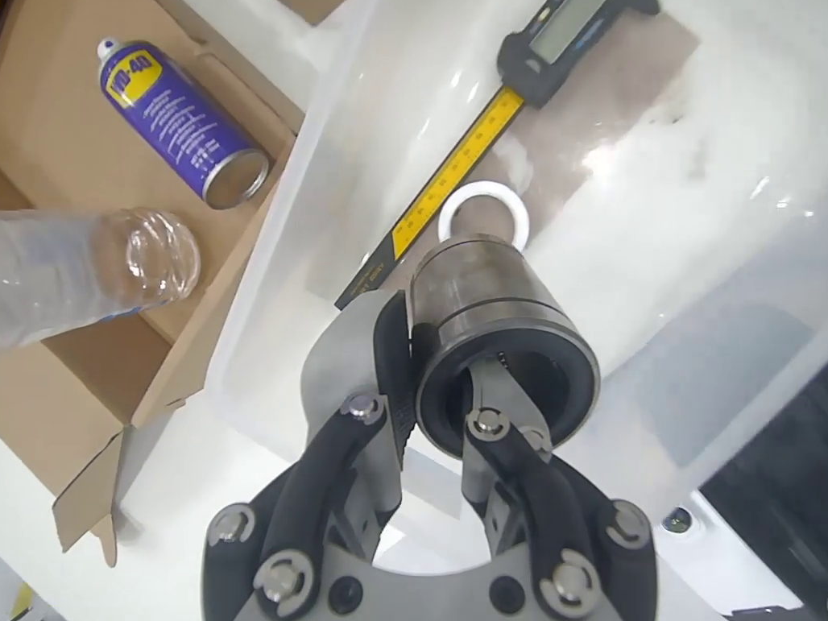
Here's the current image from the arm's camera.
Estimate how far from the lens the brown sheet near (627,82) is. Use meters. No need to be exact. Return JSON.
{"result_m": 0.19}
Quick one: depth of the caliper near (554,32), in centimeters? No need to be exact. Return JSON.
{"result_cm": 18}
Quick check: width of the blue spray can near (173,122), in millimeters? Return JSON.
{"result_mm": 43}
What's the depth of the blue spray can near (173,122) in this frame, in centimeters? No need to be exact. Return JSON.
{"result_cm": 20}
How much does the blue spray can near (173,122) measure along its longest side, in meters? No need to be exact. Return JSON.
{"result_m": 0.12}
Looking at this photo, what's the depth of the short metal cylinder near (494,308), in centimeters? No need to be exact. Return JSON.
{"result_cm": 11}
